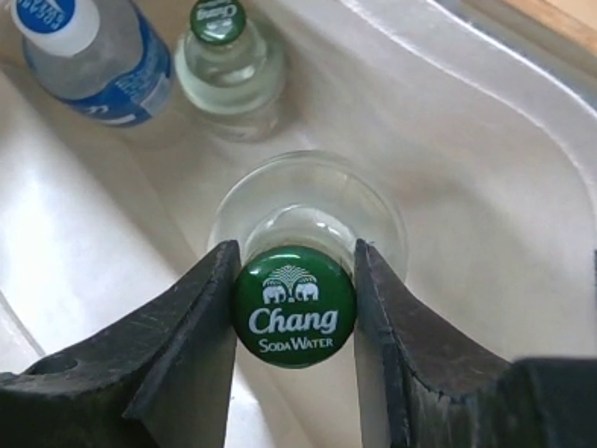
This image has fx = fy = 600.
The surface at (146, 63) has a depth from the camera of 29.5 cm.
Looking at the surface at (395, 123) and the surface at (304, 72), the camera sits closer to the surface at (395, 123).
The image puts the surface at (81, 227) at a depth of 26.9 cm.
The surface at (131, 122) and the surface at (292, 246) differ in depth, and the closer of them is the surface at (292, 246).
